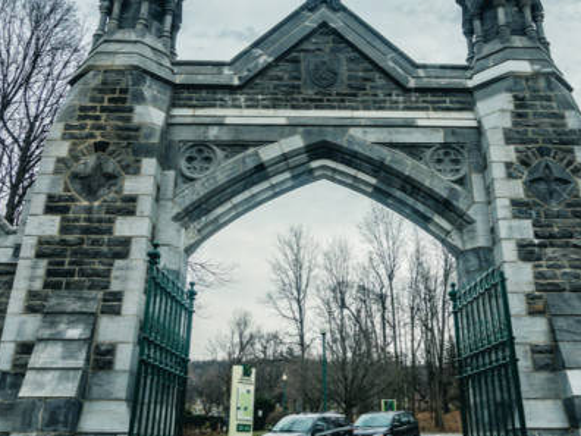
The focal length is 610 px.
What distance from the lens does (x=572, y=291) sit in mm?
6722

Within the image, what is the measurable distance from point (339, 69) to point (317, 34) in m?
0.70

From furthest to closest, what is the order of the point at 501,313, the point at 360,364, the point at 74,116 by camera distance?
the point at 360,364 > the point at 74,116 > the point at 501,313

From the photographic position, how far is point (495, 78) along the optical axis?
25.7 feet

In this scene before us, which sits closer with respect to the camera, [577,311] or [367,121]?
[577,311]

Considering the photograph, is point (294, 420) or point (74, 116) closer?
point (74, 116)

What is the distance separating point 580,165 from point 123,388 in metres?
5.74

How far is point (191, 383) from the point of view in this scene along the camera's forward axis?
7348 cm

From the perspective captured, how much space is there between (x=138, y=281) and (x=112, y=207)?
3.13 feet

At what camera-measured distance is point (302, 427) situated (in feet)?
53.9

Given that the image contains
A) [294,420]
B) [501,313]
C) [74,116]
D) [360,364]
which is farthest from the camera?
[360,364]

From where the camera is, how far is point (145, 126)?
7.54 m

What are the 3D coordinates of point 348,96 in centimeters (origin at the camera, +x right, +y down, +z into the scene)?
(80, -168, 822)

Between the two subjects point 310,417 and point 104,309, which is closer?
point 104,309

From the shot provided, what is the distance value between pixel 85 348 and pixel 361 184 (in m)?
3.94

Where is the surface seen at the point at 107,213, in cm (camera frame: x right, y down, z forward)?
(-207, -7, 715)

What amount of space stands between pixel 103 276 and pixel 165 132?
205 centimetres

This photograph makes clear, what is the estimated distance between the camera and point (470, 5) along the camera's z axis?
8541 mm

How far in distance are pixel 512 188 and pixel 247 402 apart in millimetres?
14011

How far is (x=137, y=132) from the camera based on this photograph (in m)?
7.52

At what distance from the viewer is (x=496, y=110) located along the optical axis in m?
7.63

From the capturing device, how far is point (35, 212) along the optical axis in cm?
718

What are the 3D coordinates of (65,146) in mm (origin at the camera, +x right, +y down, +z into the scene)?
(-2682, -884, 7467)
